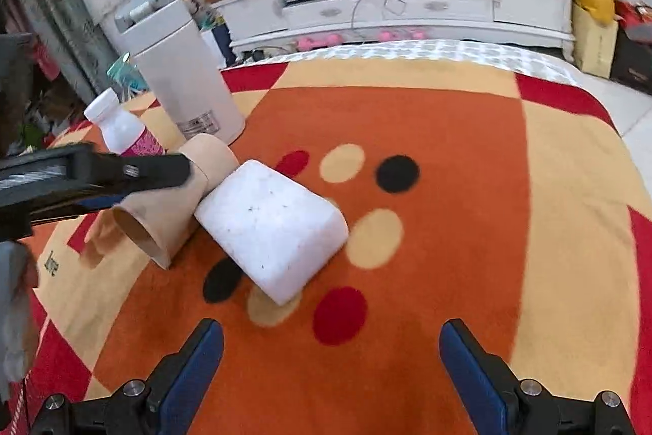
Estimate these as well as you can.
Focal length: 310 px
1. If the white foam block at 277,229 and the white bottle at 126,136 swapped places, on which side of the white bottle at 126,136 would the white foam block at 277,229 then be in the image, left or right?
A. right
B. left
B
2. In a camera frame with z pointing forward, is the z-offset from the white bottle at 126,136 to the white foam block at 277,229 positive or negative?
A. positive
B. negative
B
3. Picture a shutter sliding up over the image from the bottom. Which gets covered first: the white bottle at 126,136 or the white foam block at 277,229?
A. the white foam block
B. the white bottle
A
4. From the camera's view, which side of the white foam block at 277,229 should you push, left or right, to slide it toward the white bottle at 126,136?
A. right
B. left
A
